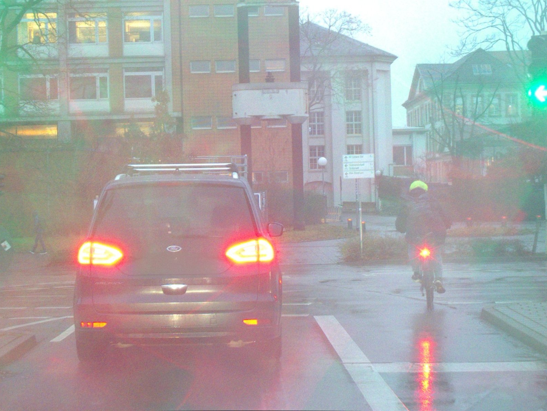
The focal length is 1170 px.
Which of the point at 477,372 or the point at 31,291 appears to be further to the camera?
the point at 477,372

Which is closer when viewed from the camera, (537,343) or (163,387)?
(163,387)

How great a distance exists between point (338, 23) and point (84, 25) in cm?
395

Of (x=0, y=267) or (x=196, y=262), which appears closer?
(x=196, y=262)

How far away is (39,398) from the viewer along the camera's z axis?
388 inches

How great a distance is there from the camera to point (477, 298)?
34.2 feet

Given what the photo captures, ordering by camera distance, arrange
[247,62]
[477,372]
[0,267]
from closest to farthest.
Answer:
[477,372]
[0,267]
[247,62]

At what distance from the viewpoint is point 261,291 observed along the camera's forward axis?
31.5 feet

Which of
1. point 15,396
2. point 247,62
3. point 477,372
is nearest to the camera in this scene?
point 15,396

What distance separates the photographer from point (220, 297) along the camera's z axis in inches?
376

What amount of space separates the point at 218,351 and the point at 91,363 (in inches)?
41.5

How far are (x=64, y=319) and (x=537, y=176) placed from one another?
4.31 metres

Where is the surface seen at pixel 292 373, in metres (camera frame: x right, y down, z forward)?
(0.15, 1.33, 9.41)

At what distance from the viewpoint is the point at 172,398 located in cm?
947

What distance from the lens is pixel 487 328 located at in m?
10.5

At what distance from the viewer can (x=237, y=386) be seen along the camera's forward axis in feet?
31.1

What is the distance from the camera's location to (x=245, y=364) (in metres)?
9.54

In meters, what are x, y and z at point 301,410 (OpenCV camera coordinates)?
(0.22, 1.65, 9.51)

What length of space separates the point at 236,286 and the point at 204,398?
0.93m

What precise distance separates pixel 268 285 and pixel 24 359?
2.09 metres

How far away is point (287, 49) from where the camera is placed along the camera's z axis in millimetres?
76168

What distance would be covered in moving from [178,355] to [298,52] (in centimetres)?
6761

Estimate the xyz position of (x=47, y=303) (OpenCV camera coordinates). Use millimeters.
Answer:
(-1992, 861, 10310)
